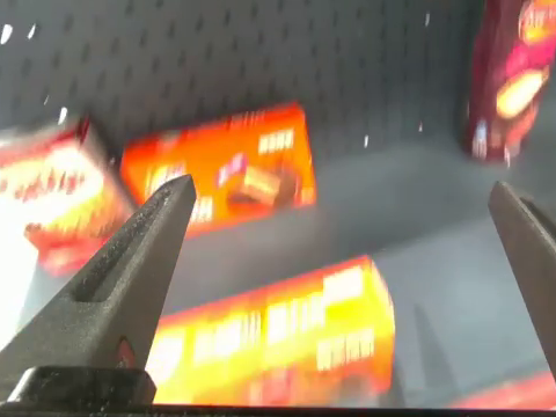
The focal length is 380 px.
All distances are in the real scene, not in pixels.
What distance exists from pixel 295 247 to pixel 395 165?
0.555 feet

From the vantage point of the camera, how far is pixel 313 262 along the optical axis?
37.4 centimetres

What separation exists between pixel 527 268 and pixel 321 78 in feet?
1.139

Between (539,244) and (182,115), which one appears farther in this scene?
(182,115)

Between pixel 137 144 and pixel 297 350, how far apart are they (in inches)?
10.76

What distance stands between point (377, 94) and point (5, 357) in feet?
1.407

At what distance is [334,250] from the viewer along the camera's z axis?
379 mm

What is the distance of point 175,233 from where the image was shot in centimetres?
11.2

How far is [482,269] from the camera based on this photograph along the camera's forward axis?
1.091 feet

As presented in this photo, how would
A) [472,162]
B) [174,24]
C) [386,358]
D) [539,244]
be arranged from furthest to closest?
1. [472,162]
2. [174,24]
3. [386,358]
4. [539,244]

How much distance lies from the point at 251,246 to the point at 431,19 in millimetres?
304

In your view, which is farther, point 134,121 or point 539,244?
point 134,121

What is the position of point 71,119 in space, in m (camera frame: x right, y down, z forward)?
(-0.188, -0.081, 0.367)

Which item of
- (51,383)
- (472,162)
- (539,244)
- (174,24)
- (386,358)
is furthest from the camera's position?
(472,162)

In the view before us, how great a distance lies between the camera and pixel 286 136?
37.9 centimetres

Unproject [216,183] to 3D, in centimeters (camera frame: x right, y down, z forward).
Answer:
(-6.2, -2.5, 39.8)

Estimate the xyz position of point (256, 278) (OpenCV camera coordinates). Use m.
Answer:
(-0.020, 0.068, 0.372)

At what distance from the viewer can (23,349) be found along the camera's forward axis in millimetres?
71

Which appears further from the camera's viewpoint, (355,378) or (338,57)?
(338,57)

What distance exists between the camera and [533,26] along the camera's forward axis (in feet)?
1.048

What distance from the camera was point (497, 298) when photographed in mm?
309

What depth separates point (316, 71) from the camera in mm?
402

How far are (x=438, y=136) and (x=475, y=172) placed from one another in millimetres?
81
